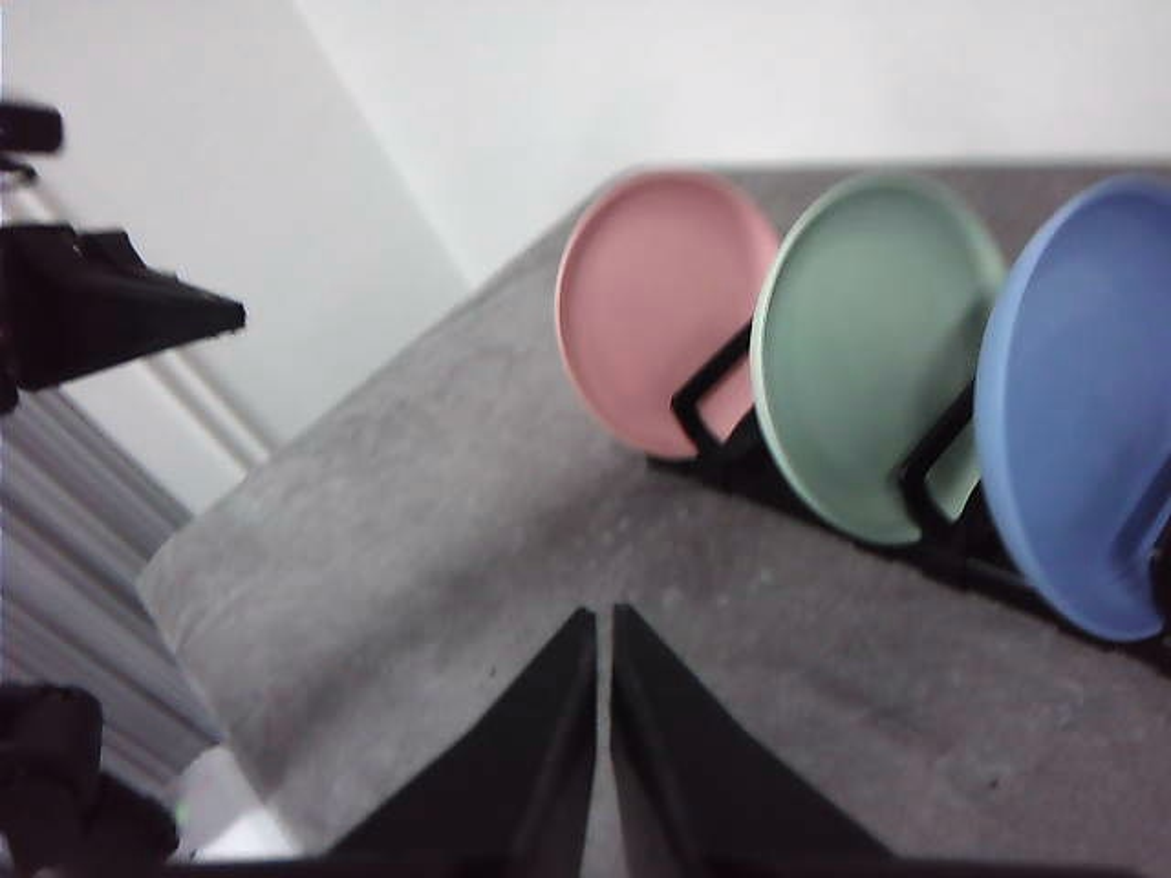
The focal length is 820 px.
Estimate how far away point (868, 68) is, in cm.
78.6
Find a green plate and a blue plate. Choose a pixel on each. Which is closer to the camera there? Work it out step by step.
Green plate: pixel (880, 291), depth: about 45.8 cm
Blue plate: pixel (1074, 355), depth: about 37.0 cm
Compare the depths: 37.0 < 45.8
Closer to the camera: blue plate
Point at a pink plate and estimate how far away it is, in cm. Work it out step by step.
Pixel: (668, 256)
Edges: (601, 419), (703, 174)
Size in the image = sqrt((703 - 601)^2 + (419 - 174)^2) = 265 px
Real size: about 18.4 cm
Distance from the camera = focal length * real size / size in the image = 820 * 18.4 / 265 = 56.9 cm
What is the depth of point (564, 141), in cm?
119.5
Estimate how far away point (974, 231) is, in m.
0.468
